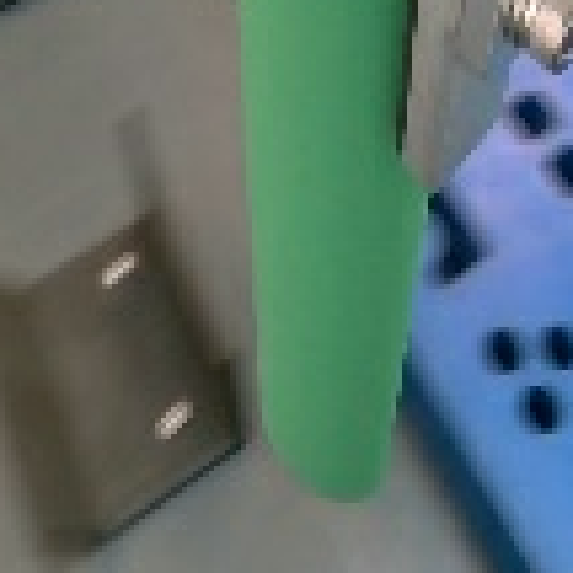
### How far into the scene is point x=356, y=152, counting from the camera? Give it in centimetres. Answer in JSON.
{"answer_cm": 14.2}

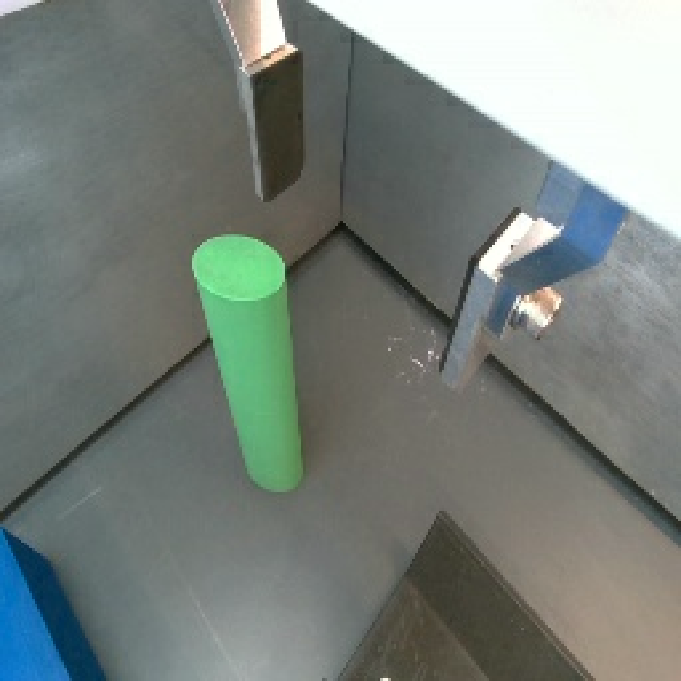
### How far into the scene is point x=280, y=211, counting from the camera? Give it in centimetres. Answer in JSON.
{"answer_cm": 37.8}

